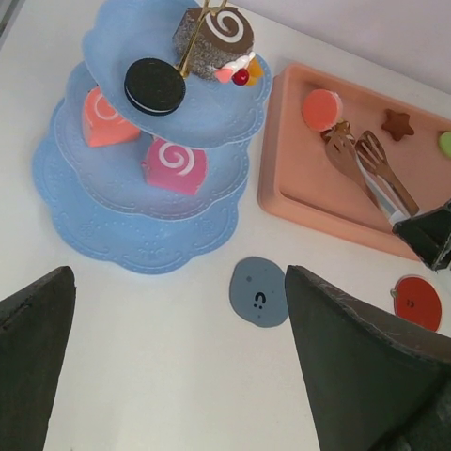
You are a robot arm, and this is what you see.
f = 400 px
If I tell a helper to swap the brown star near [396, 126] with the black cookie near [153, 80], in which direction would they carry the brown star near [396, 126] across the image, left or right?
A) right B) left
B
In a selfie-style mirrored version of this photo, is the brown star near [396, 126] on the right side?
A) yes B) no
B
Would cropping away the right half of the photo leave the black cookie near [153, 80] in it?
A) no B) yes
B
